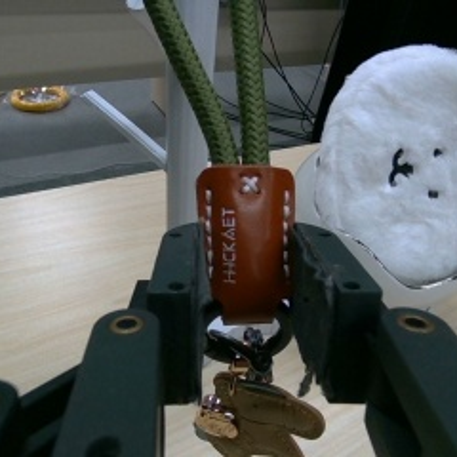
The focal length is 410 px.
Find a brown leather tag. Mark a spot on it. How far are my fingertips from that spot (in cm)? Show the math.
Where the fingertips would meet: at (250, 255), depth ~ 11.4 cm
Brown leather tag: at (244, 193), depth ~ 8.9 cm
Forward = object depth - fingertip depth = 8.9 - 11.4 = -2.5 cm
Right of the fingertips ~ -0.3 cm
Down from the fingertips ~ -1.5 cm
Straight-line distance = sqrt(forward**2 + right**2 + down**2) = sqrt((-2.5)**2 + (-0.3)**2 + (-1.5)**2) = 2.9 cm
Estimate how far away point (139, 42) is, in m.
1.496
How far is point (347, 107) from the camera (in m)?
0.251
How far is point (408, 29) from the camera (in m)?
1.209
